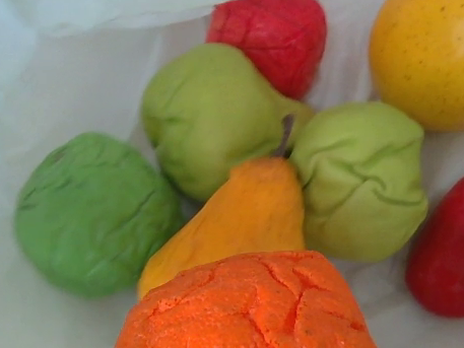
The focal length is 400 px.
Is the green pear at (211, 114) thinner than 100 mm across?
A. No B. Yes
B
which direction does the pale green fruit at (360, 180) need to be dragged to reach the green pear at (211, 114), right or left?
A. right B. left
B
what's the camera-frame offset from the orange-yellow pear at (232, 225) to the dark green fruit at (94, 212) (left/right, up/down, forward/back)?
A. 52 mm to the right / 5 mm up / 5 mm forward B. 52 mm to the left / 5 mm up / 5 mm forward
B
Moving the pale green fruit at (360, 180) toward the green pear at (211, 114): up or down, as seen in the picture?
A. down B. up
B
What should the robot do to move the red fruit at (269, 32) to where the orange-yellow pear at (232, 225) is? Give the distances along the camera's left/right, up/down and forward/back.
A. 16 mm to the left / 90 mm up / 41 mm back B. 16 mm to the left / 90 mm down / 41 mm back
B
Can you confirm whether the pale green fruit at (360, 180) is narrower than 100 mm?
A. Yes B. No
A
